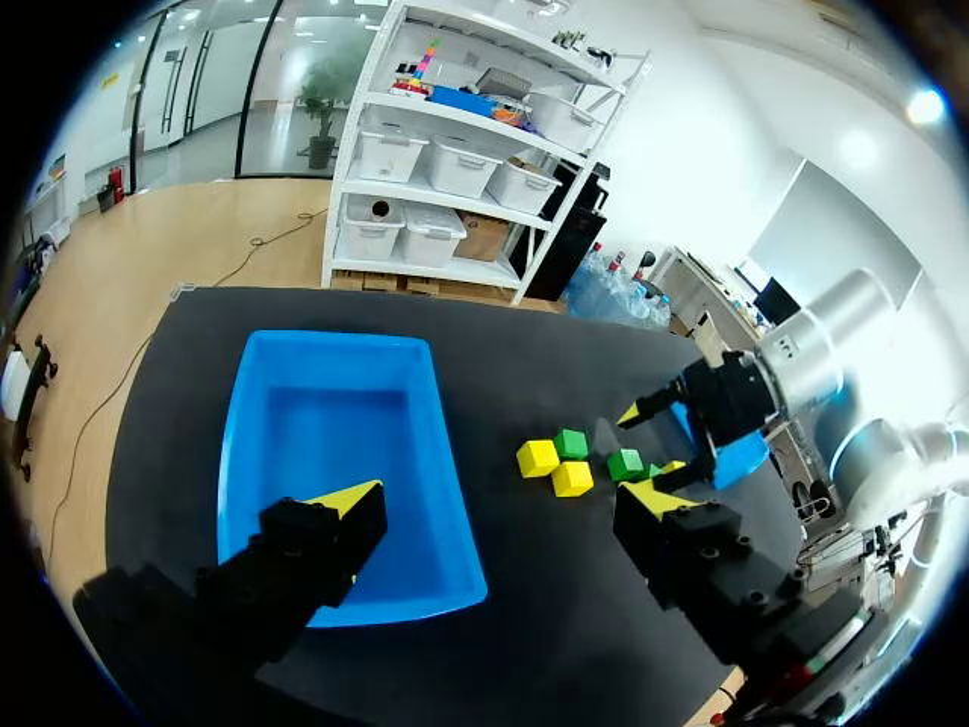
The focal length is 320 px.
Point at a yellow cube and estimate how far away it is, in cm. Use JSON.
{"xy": [536, 455], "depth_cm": 31.4}
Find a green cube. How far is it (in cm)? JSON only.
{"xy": [570, 443], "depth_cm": 34.2}
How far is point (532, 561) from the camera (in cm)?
26.2
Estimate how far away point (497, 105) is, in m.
1.113
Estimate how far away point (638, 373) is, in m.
0.562
